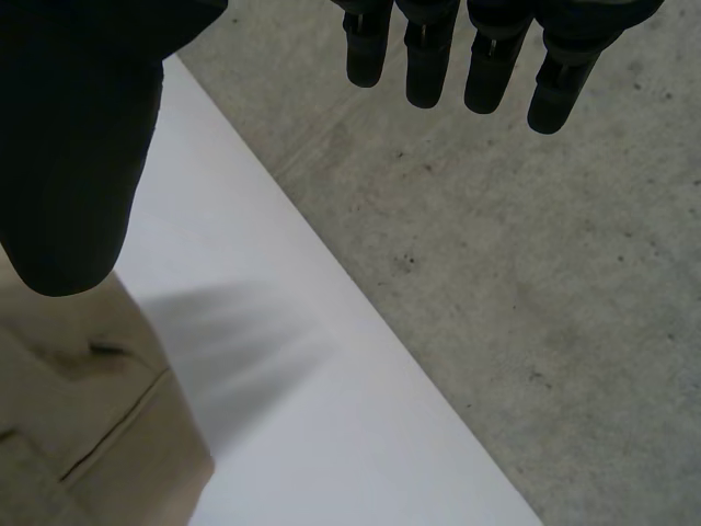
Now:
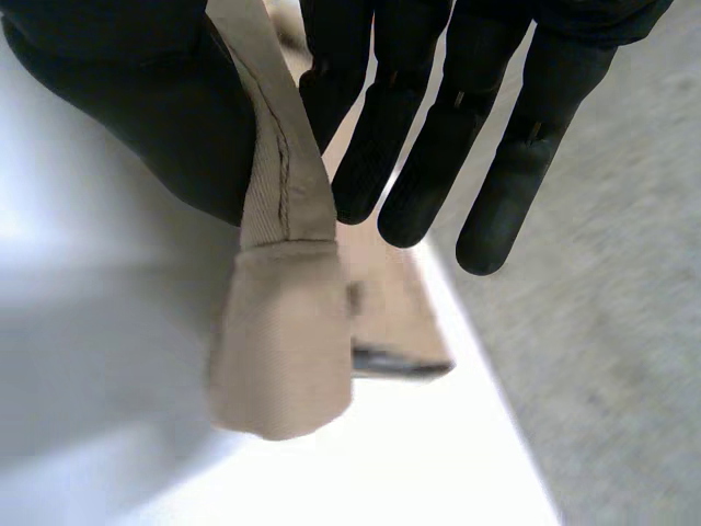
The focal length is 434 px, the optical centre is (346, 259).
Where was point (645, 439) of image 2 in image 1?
[593, 402]
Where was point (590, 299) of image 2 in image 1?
[507, 272]
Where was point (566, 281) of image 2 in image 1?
[479, 258]
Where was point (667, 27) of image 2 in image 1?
out of view
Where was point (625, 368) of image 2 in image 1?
[557, 334]
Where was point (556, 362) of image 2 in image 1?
[490, 346]
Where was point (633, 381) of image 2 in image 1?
[568, 346]
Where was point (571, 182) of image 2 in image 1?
[459, 156]
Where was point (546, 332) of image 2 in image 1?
[472, 317]
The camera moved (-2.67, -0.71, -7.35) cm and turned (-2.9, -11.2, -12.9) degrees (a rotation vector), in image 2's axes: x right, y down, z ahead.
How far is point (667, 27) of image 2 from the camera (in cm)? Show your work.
Match in image 1: out of view, so can't triangulate
Estimated depth: about 50.2 cm
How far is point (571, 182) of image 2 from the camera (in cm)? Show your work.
Match in image 1: (459, 156)
Lens distortion: small
With the camera's turn undone = (459, 156) rotated by (2.9, 11.2, 12.9) degrees = (583, 164)
Parallax in y = 164 - 182 = -18 px
Pixels from centre = 164 - 259 = -95 px
Depth = (focal length * move down - pixels from centre * move ahead) / parallax = (434 * (-0.71) - (-95) * (-7.35)) / (-18) = (-308.14 - 698.25) / (-18) = -1006.39 / (-18) = 55.9 cm
